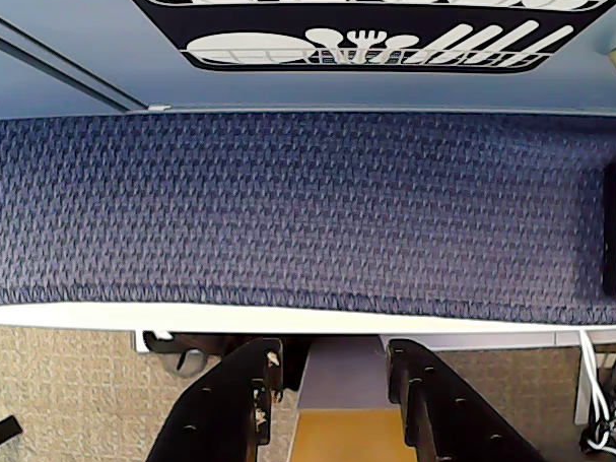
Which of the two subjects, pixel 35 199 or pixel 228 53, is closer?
pixel 228 53

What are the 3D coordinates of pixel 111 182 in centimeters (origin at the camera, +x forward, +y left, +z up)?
(30.7, 9.1, 2.3)

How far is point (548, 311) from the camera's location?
11.67 inches

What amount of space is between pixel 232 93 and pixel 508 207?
13.2cm

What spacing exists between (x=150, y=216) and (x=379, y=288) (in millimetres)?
110

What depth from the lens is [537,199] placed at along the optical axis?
11.56 inches

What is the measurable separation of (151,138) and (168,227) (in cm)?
4.2

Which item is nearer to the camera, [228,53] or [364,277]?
[228,53]

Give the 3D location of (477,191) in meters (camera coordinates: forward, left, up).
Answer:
(0.296, -0.076, 0.018)

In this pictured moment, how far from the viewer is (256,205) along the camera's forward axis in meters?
0.304

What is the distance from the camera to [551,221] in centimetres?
29.4

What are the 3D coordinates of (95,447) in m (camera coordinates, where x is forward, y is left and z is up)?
(0.870, 0.283, -0.288)

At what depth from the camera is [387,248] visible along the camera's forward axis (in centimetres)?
30.1

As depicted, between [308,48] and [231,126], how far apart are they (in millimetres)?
87

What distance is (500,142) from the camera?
294 mm

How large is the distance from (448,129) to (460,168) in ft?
0.060

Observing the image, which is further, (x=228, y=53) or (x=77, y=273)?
(x=77, y=273)

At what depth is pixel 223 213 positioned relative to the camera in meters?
0.305

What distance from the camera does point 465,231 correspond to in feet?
0.975

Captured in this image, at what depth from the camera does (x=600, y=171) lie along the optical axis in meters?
0.290

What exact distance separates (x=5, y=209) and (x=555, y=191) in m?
0.256
